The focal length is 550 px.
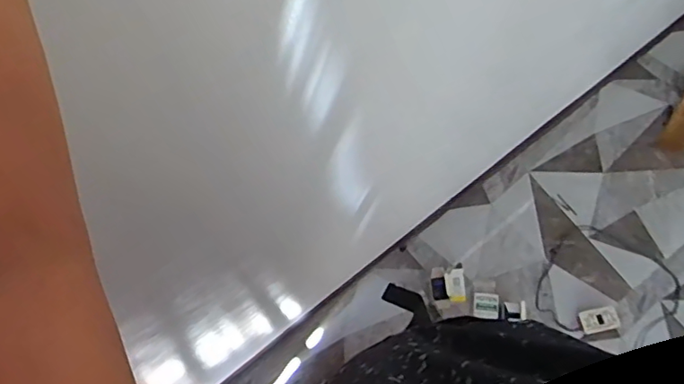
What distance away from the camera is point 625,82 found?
210.2 centimetres

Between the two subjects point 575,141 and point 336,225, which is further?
point 575,141

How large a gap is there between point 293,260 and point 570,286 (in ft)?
3.040

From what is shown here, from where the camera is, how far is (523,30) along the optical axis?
6.066 feet

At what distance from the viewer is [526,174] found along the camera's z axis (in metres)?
2.005

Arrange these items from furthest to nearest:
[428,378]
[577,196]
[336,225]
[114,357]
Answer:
1. [577,196]
2. [336,225]
3. [428,378]
4. [114,357]

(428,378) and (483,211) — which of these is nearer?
(428,378)

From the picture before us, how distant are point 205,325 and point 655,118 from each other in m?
1.754

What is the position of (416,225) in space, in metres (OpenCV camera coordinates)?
(0.261, 0.118, 1.926)

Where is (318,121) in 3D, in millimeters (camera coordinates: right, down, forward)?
(-34, -102, 790)

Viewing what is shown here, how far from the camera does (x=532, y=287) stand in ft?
5.992

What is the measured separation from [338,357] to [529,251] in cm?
75.1

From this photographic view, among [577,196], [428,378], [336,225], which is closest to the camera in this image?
[428,378]

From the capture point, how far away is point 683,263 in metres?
1.856

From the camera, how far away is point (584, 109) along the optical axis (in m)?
2.039

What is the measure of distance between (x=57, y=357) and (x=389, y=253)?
69.64 inches

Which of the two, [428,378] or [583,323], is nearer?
[428,378]

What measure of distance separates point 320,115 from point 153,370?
117.3cm

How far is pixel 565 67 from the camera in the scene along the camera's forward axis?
190.9 centimetres

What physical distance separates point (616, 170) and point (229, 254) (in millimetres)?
1445

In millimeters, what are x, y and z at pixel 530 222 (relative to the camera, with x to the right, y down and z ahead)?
(671, 110, 1953)

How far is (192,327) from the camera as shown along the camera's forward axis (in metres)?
1.718

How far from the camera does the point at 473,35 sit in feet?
6.193
